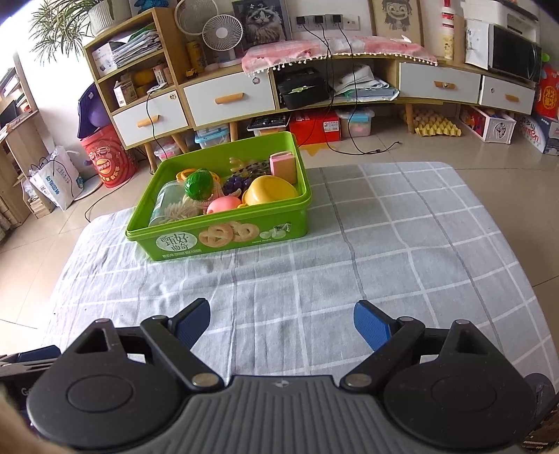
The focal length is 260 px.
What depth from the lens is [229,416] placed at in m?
0.044

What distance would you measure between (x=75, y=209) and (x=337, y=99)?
156.7 centimetres

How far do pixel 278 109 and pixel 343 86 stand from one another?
29.6cm

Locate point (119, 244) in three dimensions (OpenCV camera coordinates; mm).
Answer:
(-282, 4, 391)

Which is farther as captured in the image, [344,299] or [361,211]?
[361,211]

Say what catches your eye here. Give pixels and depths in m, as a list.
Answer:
- yellow bowl [271, 190]: 0.316 m
- pink ball [224, 205]: 0.318 m
- green ball [198, 184]: 0.321 m

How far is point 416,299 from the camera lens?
25.0 centimetres

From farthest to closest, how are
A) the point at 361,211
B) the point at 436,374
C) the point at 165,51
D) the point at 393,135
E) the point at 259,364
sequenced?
the point at 393,135 > the point at 165,51 > the point at 361,211 > the point at 259,364 > the point at 436,374

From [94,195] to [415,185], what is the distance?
1612 millimetres

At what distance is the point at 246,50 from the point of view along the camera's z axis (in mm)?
985

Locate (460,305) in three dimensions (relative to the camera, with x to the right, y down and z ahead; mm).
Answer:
(198, 69, 233)

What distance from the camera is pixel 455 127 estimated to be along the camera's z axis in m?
1.052

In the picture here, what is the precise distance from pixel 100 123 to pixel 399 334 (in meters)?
1.459

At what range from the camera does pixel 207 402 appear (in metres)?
0.048

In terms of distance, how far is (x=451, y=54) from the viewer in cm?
87.4

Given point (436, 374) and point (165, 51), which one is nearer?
point (436, 374)

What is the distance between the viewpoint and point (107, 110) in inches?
35.40

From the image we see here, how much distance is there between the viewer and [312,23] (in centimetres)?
88.5
